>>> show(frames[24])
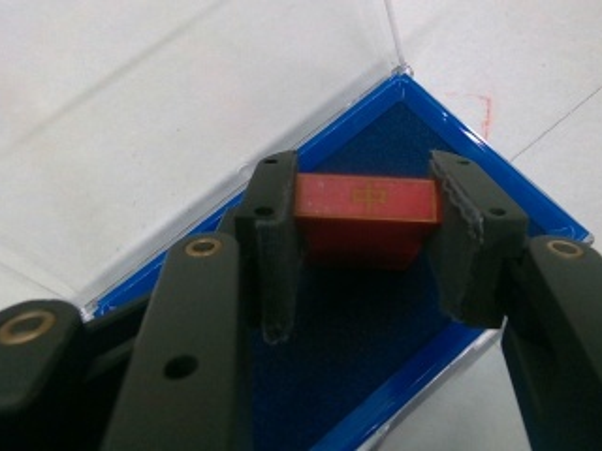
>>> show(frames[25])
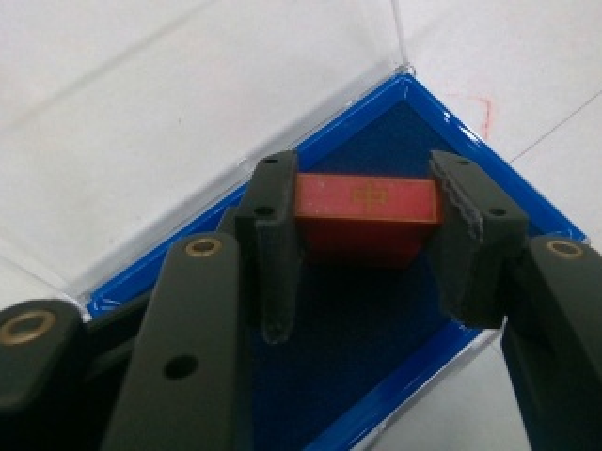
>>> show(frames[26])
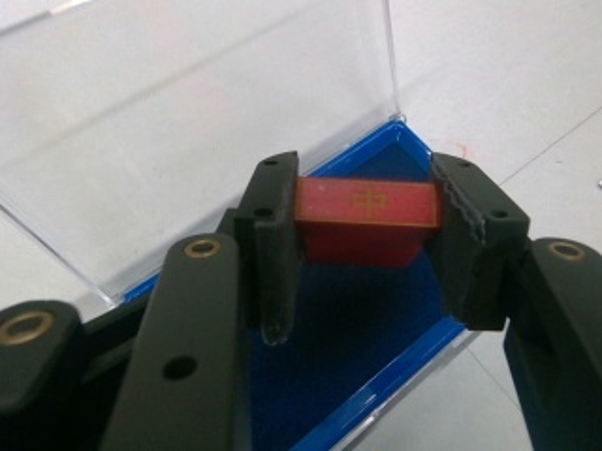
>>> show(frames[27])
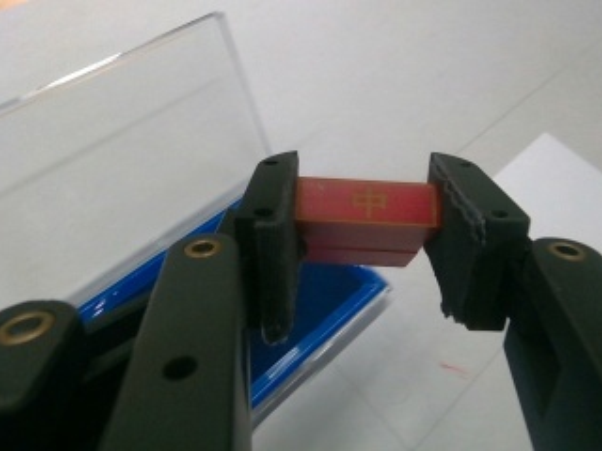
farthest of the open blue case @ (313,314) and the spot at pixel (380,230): the open blue case @ (313,314)
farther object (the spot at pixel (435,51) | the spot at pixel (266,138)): the spot at pixel (435,51)
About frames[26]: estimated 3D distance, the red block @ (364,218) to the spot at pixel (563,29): 20.5 cm
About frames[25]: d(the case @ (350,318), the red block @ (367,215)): 3.7 cm
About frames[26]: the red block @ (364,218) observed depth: 9.9 cm
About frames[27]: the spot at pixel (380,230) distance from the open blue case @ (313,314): 9.3 cm
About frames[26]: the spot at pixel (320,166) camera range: 16.5 cm
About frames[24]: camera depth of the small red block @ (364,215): 9.7 cm
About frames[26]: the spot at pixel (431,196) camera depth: 10.2 cm
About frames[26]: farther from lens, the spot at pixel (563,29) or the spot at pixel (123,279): the spot at pixel (563,29)
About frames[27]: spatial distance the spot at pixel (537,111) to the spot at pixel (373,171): 13.0 cm
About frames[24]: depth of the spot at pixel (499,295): 8.2 cm
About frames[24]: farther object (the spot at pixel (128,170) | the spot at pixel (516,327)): the spot at pixel (128,170)
